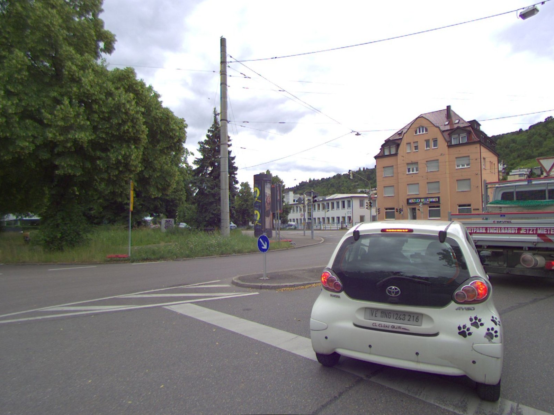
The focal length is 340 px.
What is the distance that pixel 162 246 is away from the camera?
17836 mm

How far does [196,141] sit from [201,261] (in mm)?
21994

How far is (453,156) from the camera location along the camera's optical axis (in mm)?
49805

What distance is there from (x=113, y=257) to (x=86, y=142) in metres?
5.05

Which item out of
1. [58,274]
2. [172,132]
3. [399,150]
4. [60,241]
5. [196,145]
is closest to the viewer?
[58,274]

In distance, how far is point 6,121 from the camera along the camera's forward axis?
13.5 metres

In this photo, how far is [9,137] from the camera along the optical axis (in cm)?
1374

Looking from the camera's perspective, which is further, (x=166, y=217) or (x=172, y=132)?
(x=166, y=217)

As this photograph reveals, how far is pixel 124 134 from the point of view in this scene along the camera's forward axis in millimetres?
15517

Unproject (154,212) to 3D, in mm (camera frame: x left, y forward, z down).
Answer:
(13029, 36227, 539)

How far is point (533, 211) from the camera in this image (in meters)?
8.12

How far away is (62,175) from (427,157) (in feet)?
160

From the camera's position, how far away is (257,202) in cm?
2663

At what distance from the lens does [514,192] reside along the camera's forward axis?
29.4 feet

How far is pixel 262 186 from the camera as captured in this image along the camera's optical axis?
87.1 feet

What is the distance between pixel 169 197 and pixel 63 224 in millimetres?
21049

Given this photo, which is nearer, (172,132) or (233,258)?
(233,258)

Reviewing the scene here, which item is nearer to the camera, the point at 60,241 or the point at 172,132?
the point at 60,241

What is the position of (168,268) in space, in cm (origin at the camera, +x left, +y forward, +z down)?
(340, 1069, 185)

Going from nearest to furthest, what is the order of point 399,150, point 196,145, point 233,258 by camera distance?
point 233,258, point 196,145, point 399,150

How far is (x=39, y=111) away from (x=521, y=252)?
18401 millimetres

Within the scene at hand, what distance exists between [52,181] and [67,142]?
2.90m

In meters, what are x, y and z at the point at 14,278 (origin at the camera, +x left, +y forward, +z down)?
(7.10, 9.22, 1.85)
